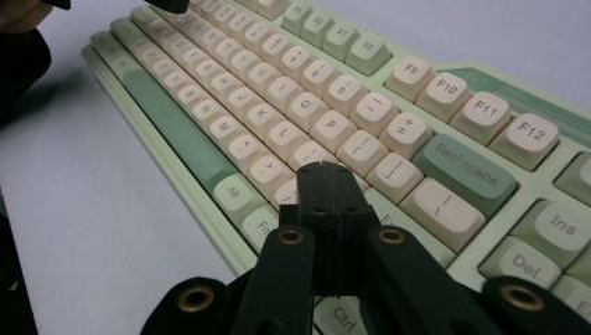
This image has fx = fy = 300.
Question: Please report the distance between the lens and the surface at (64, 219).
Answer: Maybe 18.4 cm.

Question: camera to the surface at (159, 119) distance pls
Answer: It's about 17.6 cm away.

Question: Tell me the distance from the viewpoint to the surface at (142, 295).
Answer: Roughly 15.1 cm from the viewpoint.

